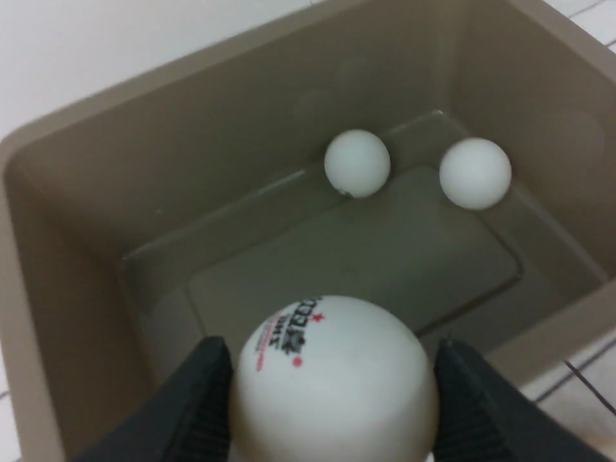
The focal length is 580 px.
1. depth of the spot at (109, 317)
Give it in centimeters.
About 32.1 cm from the camera.
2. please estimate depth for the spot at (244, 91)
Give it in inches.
About 13.4 in.
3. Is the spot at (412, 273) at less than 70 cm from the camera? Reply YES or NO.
YES.
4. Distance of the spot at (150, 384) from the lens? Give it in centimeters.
The depth is 31.1 cm.
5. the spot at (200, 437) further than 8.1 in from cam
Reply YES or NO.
NO.
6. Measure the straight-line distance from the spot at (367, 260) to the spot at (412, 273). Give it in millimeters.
About 28 mm.
